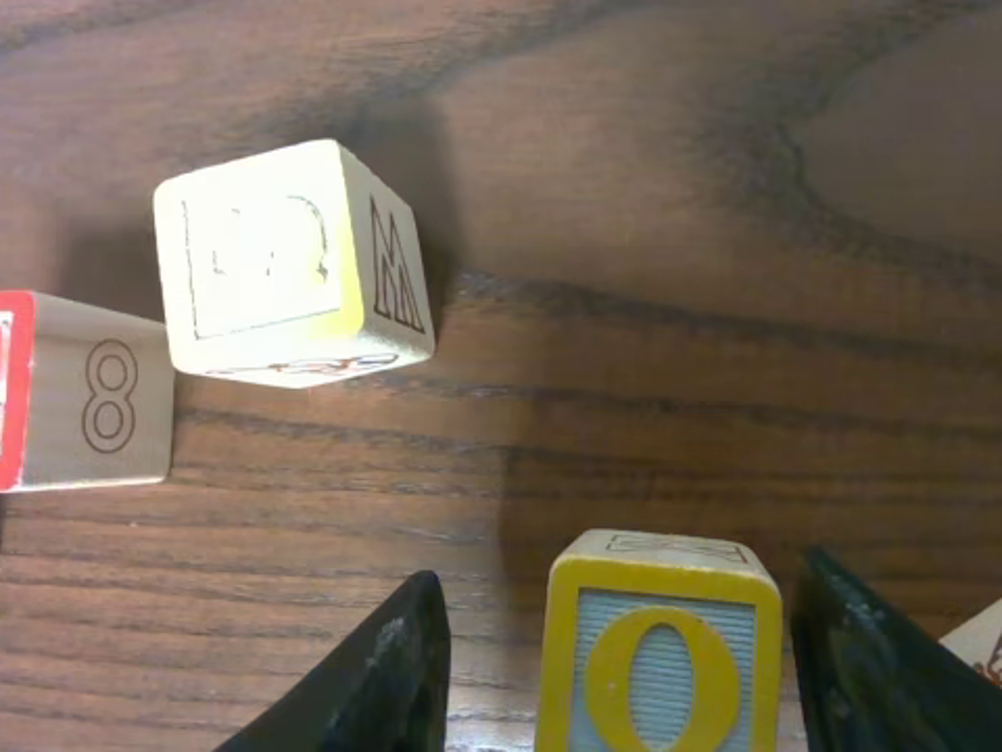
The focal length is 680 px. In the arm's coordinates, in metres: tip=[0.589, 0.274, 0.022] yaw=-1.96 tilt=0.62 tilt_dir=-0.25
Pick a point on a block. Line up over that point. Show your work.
Block: pixel (295, 283)
Spot straight below the gripper: (599, 621)
Offset right in the image ≈ -0.042 m
Offset up in the image ≈ 0.047 m
Image right, in the arm's axes = (cos(yaw), sin(yaw)) = (cos(-1.96), sin(-1.96)) = (-0.379, -0.925)
Image up, in the arm's axes = (-sin(yaw), cos(yaw)) = (0.925, -0.379)
Move = offset right × image right + offset up × image up = -0.042 × (-0.379, -0.925) + 0.047 × (0.925, -0.379) = (0.059, 0.021) m
Target = tip + move = (0.589, 0.274) + (0.059, 0.021) = (0.648, 0.295) m
Distance to move = √(0.059² + 0.021²) = 0.063 m
Lined up before moving (within 0.02 m)? 0.063 ≥ 0.02, so no
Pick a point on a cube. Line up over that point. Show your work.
Cube: pixel (57, 374)
Spot straight below the gripper: (599, 621)
Offset right in the image ≈ -0.083 m
Offset up in the image ≈ 0.035 m
Image right, in the arm's axes = (cos(yaw), sin(yaw)) = (cos(-1.96), sin(-1.96)) = (-0.379, -0.925)
Image up, in the arm's axes = (-sin(yaw), cos(yaw)) = (0.925, -0.379)
Move = offset right × image right + offset up × image up = -0.083 × (-0.379, -0.925) + 0.035 × (0.925, -0.379) = (0.064, 0.064) m
Target = tip + move = (0.589, 0.274) + (0.064, 0.064) = (0.653, 0.338) m
Distance to move = √(0.064² + 0.064²) = 0.091 m
Lined up before moving (within 0.02 m)? 0.091 ≥ 0.02, so no
